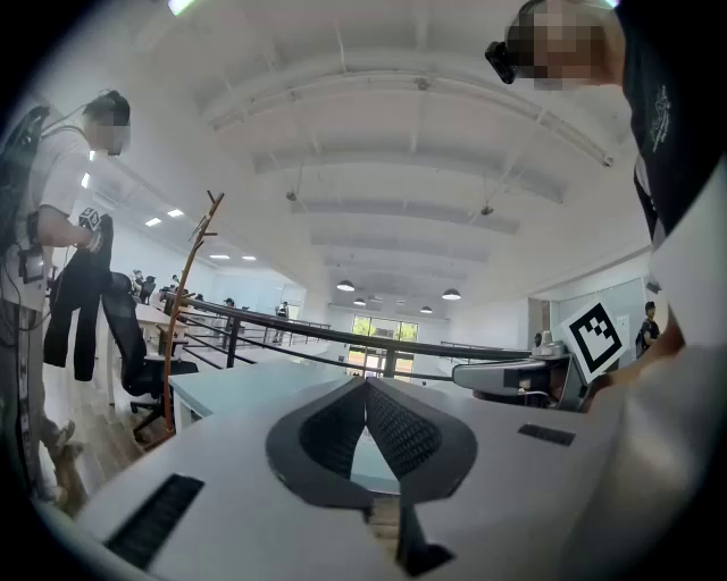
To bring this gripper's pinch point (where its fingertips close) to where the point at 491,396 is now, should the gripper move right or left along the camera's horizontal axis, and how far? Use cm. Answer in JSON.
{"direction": "right", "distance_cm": 14.0}

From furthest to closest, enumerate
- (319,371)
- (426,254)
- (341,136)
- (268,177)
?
(426,254) > (268,177) > (341,136) > (319,371)

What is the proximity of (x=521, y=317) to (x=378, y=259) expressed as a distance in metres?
4.276

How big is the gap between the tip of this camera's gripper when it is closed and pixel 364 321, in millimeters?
6599

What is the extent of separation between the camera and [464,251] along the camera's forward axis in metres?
4.290

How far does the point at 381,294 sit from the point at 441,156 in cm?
524.0

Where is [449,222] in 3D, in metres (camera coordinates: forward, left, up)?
(3.521, -1.967, 1.531)

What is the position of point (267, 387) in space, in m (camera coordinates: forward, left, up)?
(0.617, 0.403, -0.414)

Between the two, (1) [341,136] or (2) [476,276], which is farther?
(2) [476,276]

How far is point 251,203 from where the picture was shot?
2842 mm

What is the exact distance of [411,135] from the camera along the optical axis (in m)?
1.889

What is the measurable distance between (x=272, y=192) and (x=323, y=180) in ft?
3.861

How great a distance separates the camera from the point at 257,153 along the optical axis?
2296mm

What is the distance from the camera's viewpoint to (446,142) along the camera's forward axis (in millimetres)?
1863

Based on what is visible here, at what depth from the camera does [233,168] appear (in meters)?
2.170

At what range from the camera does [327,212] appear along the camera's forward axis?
3860mm

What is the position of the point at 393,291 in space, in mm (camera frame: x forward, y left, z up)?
(6739, -1228, -37)

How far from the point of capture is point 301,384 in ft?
2.499

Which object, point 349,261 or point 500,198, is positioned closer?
point 500,198

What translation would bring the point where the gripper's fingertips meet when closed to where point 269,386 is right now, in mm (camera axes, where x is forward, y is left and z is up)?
(528, 411, -366)

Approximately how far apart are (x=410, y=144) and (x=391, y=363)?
2.874 metres

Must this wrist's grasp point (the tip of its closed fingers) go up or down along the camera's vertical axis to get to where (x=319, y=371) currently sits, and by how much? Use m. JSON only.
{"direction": "down", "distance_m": 0.483}

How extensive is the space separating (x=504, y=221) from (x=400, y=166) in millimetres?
2562

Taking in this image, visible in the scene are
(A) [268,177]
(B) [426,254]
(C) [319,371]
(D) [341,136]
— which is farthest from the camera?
(B) [426,254]

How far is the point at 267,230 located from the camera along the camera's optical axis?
137.74 inches

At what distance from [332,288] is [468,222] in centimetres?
528.2

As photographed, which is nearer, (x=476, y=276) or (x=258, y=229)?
(x=258, y=229)
